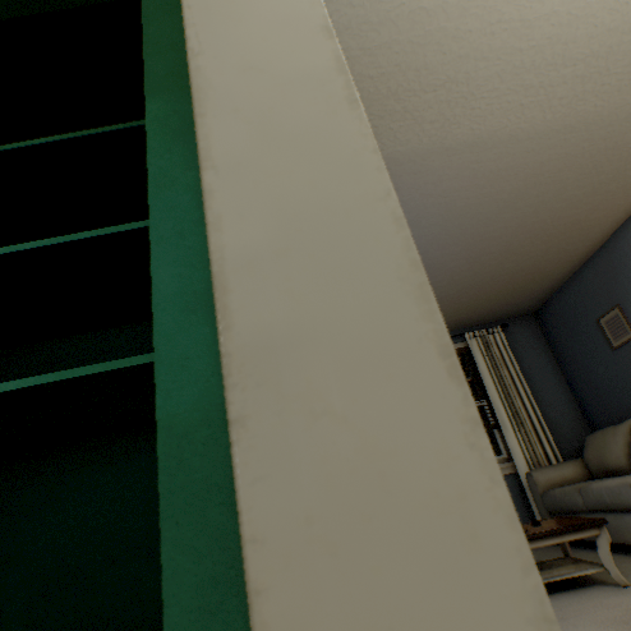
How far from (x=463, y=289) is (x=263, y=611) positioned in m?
4.31

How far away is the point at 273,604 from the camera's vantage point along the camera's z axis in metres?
0.33

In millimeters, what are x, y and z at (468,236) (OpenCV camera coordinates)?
(1264, -650, 3431)

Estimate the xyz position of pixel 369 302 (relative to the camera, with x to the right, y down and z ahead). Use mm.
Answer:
(60, -15, 453)

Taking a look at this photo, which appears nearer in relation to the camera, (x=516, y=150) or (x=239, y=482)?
(x=239, y=482)

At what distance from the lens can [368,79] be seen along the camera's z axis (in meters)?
2.01

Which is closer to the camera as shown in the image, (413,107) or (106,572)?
(106,572)

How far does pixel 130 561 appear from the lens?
3.60ft

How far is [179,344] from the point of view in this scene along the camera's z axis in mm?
571

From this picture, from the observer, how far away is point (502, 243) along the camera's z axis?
364 centimetres

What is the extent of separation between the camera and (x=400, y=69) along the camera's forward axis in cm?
200

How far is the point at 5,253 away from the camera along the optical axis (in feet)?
3.29

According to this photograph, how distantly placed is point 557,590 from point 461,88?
9.75 ft

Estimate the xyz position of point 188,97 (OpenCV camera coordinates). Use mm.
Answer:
(-249, -425, 804)

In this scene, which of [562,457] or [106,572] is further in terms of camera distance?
[562,457]

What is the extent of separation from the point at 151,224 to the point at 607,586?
10.2ft

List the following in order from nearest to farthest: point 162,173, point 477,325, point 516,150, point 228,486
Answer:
point 228,486
point 162,173
point 516,150
point 477,325

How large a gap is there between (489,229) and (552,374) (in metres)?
2.62

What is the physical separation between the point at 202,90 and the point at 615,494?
3714mm

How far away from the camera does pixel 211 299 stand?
0.60m

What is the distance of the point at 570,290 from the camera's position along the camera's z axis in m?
4.60

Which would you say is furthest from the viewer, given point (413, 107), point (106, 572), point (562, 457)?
point (562, 457)

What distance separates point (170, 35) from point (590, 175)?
3185mm
